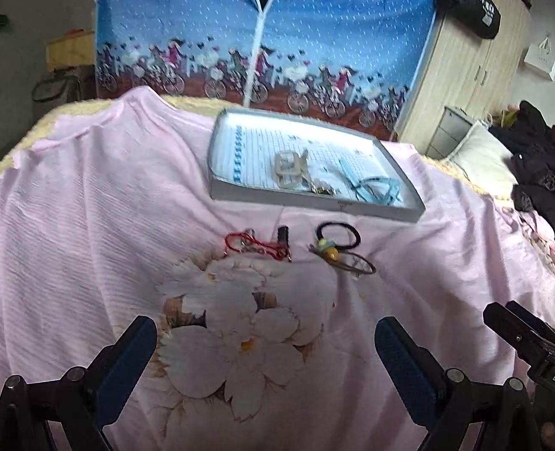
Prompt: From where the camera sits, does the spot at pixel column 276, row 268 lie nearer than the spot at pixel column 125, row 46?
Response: yes

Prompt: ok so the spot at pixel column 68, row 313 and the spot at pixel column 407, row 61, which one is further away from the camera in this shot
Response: spot at pixel column 407, row 61

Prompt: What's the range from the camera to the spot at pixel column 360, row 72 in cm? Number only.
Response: 95.9

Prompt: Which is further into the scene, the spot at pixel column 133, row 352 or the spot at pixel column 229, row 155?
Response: spot at pixel column 229, row 155

